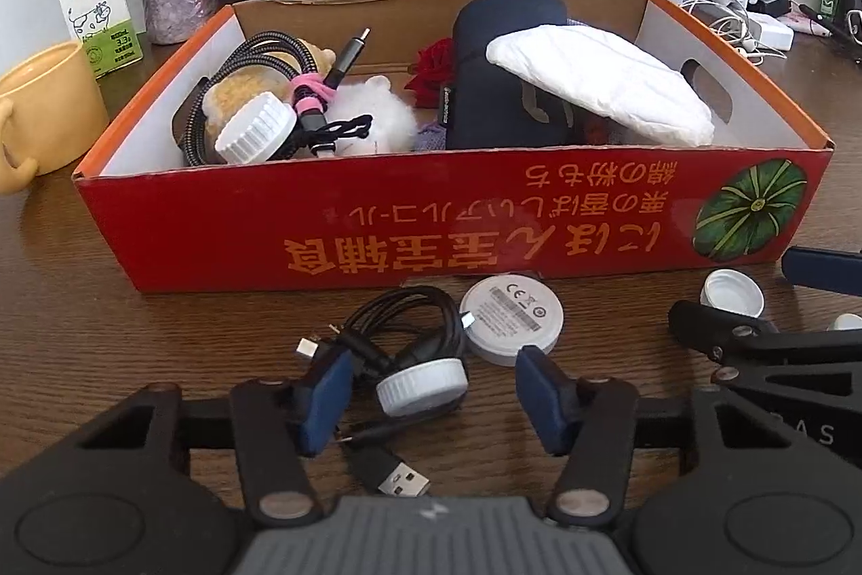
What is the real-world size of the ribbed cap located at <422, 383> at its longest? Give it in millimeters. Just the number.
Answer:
29
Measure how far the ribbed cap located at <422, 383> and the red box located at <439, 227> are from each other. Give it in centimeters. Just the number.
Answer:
6.2
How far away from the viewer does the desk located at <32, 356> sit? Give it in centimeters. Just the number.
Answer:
18.7
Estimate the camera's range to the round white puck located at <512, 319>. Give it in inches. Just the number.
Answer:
7.6
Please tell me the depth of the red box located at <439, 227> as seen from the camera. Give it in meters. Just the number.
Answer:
0.190
